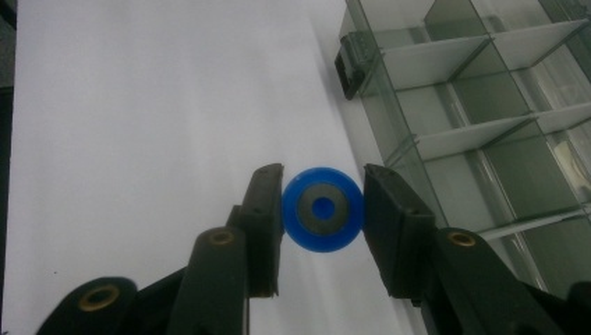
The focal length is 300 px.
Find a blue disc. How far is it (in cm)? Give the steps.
Location: (322, 197)
Opposite edges: (322, 168), (322, 251)
Apparent size = 251 - 168 = 83 px
Real size: about 2.4 cm
Depth = focal length * real size / apparent size = 300 * 2.4 / 83 = 8.7 cm
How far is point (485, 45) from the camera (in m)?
0.162
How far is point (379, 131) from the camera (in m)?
0.168
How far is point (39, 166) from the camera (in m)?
0.155
